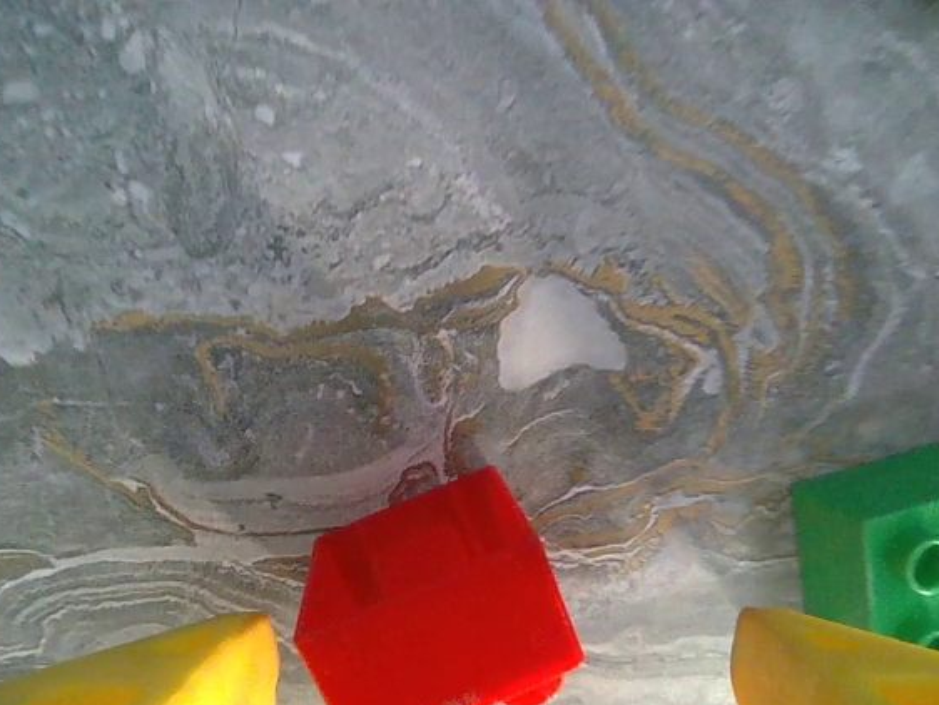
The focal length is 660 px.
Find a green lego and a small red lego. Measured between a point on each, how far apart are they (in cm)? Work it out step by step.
Green lego: pixel (928, 560), depth ≈ 10.4 cm
Small red lego: pixel (438, 613), depth ≈ 8.0 cm
Difference in the image plane ≈ 7.6 cm
Depth difference = 10.4 − 8.0 = 2.4 cm
Total distance = √(difference in the image plane² + depth difference²) = √(7.6² + 2.4²) = 8.0 cm
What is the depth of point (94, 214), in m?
0.092
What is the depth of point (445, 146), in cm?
9.8
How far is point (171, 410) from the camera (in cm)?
9.9
